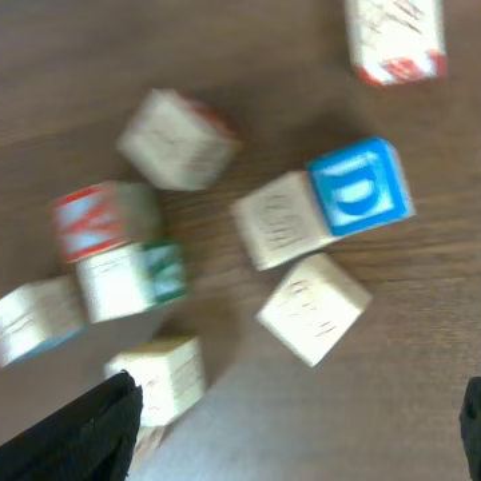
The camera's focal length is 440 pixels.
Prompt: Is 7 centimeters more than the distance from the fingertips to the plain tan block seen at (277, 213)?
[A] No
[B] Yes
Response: A

